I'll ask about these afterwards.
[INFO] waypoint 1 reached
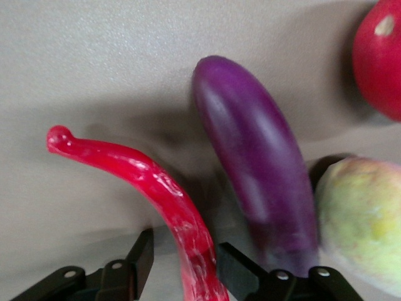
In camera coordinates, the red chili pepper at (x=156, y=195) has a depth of 4.8 inches.
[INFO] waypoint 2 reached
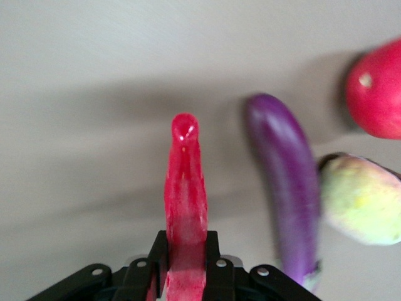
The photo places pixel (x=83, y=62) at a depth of 6.7 inches.
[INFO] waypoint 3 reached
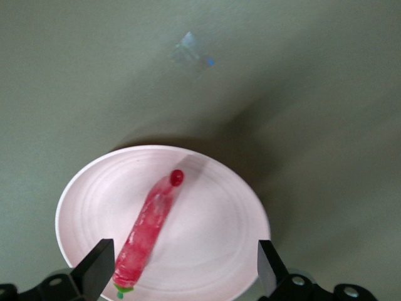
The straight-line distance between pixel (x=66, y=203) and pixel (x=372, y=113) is 10.7 inches.
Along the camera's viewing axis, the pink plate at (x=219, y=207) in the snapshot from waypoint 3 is 8.9 inches out.
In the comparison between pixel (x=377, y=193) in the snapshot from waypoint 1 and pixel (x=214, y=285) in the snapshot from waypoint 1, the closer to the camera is pixel (x=377, y=193) in the snapshot from waypoint 1.
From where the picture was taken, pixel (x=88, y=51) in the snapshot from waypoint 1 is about 4.7 inches away.
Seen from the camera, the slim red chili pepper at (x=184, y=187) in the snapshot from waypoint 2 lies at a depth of 5.2 inches.
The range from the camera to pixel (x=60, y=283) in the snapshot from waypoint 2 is 4.0 inches.
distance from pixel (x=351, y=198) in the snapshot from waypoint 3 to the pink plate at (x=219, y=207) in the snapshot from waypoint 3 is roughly 4.9 inches
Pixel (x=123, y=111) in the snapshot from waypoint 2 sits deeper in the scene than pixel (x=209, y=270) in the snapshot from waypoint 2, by 2.9 inches.
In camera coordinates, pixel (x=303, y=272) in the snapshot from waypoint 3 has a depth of 10.3 inches.
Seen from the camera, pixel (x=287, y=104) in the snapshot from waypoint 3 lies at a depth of 7.7 inches.
